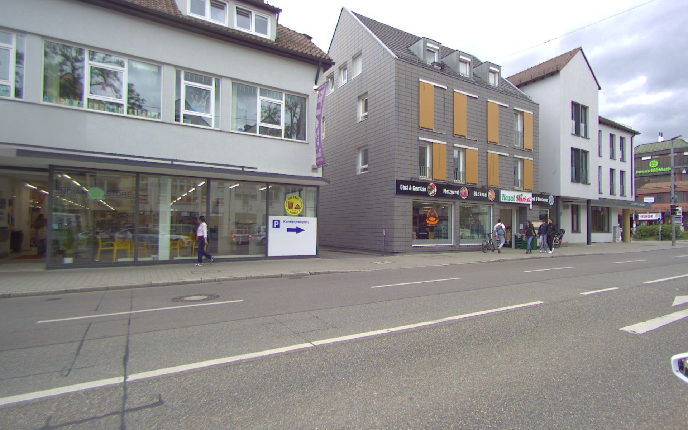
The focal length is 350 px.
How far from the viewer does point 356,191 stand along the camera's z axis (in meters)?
19.2

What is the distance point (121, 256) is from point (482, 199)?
17323 millimetres

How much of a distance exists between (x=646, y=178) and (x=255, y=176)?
77.7m

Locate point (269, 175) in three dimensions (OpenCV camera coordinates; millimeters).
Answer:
(-2833, -1482, 12960)

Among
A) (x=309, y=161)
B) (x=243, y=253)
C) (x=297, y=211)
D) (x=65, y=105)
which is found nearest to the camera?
(x=65, y=105)

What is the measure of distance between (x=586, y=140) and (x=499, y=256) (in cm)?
1696

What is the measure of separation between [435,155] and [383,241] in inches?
199

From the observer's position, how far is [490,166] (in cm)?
2016

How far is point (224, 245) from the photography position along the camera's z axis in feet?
55.4

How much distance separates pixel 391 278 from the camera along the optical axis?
9.12 meters

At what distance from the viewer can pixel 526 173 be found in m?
21.9

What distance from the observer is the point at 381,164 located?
56.8 ft

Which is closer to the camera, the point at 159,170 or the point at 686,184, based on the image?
the point at 159,170

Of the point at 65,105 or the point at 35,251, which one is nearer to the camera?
the point at 65,105

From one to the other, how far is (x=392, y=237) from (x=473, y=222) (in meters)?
7.06

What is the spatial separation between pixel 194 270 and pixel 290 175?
4790 millimetres

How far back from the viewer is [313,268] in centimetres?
1090

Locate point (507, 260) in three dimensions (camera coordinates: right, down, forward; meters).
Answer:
(6.41, 1.64, 14.01)

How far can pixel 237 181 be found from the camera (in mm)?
15540

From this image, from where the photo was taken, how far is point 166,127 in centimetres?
1183

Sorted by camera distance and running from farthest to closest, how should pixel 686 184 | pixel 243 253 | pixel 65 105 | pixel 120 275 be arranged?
pixel 686 184
pixel 243 253
pixel 65 105
pixel 120 275

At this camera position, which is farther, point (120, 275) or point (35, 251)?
point (35, 251)

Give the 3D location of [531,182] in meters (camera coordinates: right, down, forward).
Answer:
(11.63, -2.12, 22.25)
